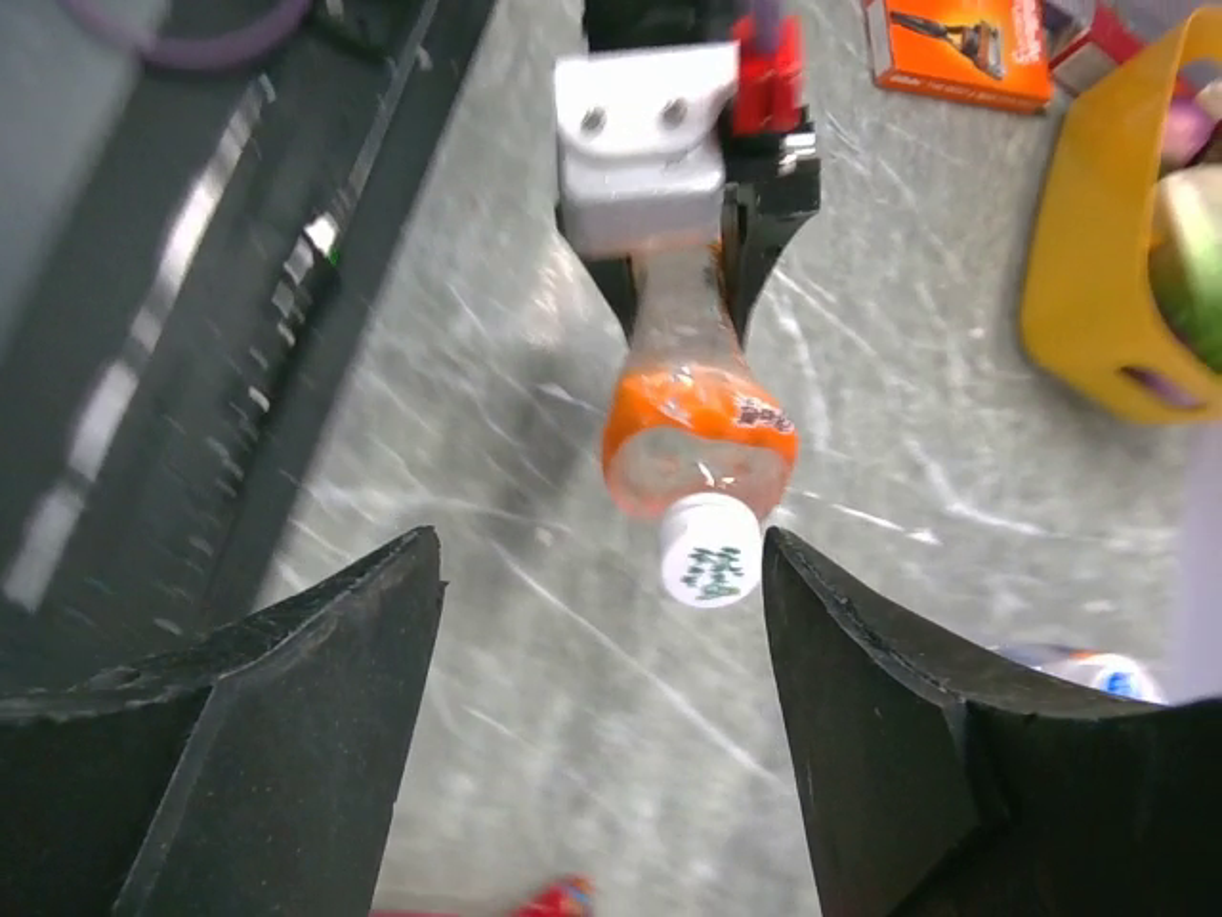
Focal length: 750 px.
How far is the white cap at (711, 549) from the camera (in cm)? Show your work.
Actual span ~ 3.0 cm
Edges: (711, 493), (711, 606)
Apparent span = 606 - 493 = 113 px
Distance = focal length * actual span / apparent span = 750 * 3.0 / 113 = 19.9 cm
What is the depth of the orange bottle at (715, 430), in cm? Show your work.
Actual span ~ 6.1 cm
Edges: (609, 411), (797, 445)
Apparent span = sqrt((797 - 609)**2 + (445 - 411)**2) = 191 px
Distance = focal length * actual span / apparent span = 750 * 6.1 / 191 = 24.0 cm
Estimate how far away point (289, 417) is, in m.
0.404
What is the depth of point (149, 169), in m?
0.385
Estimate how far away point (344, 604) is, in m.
0.101
